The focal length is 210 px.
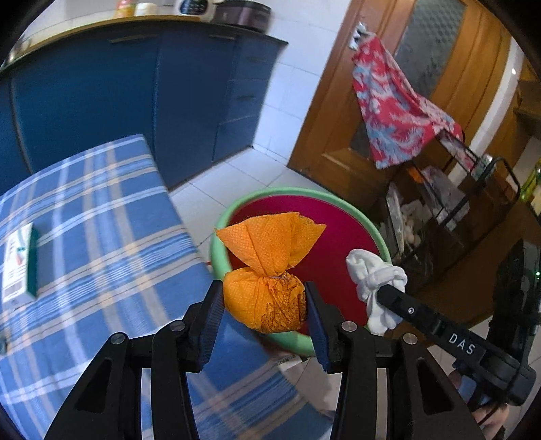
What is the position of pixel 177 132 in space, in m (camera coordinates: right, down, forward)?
(-0.382, -0.367, 0.753)

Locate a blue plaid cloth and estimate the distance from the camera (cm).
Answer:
[101,210], 17.8 cm

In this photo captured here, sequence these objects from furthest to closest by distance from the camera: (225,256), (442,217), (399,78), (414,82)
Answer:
1. (414,82)
2. (399,78)
3. (442,217)
4. (225,256)

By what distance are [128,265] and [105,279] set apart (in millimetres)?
27

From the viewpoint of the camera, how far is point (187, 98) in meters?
0.682

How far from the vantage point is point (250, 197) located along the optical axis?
290 mm

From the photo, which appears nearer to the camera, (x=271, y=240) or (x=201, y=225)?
(x=271, y=240)

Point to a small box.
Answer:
(19, 268)

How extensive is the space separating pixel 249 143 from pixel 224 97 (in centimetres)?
50.4

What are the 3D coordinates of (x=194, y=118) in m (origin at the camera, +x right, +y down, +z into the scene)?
(-0.324, -0.444, 0.793)

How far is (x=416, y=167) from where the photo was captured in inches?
24.89

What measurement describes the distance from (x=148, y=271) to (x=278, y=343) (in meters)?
0.132

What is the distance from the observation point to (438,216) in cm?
47.1

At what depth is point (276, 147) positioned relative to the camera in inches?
52.90

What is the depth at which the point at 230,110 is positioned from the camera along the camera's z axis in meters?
0.973

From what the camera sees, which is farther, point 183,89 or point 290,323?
point 183,89

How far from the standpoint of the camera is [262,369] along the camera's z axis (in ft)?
0.428

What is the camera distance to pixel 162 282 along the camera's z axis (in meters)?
0.156

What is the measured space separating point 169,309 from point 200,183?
38.98 inches
